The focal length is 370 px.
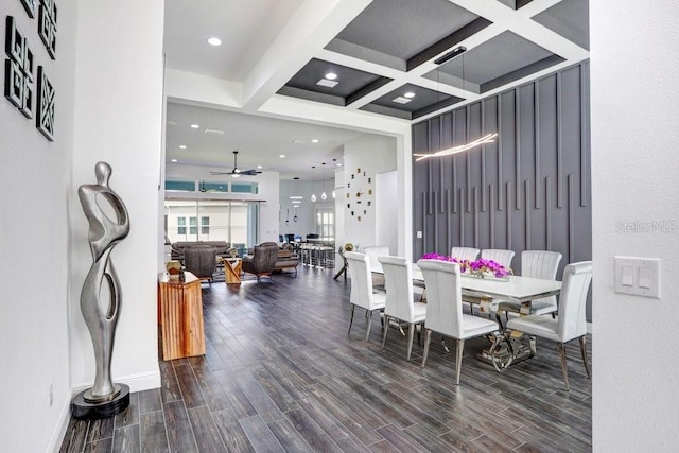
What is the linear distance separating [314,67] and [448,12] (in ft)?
6.15

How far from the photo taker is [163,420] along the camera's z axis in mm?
2383

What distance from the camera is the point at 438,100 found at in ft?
20.0

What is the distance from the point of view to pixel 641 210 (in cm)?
102

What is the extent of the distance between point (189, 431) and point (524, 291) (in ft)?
8.90

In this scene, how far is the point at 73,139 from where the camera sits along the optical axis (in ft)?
8.38

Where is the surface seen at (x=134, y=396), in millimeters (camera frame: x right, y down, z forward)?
(-1518, 1255, 2707)

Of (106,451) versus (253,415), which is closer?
(106,451)

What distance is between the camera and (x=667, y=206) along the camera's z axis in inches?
38.3

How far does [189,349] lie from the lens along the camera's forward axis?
356 centimetres

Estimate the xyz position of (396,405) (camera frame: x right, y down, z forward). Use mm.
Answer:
(397, 1255, 2562)

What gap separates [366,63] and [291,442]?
413 centimetres

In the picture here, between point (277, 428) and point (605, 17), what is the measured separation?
2.54 metres

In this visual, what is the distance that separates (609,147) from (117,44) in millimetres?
3131

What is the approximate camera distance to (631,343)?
3.42 feet

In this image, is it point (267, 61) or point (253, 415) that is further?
point (267, 61)

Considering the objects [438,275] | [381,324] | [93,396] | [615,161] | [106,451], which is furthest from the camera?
[381,324]

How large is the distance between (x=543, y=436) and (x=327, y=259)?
10.2 metres

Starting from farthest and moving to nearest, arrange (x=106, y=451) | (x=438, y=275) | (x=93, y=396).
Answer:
1. (x=438, y=275)
2. (x=93, y=396)
3. (x=106, y=451)

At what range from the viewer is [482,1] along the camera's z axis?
3.32 metres

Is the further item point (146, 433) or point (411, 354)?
point (411, 354)

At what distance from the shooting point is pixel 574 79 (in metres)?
4.46

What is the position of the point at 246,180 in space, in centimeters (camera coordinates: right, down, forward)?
(-342, -168, 1351)
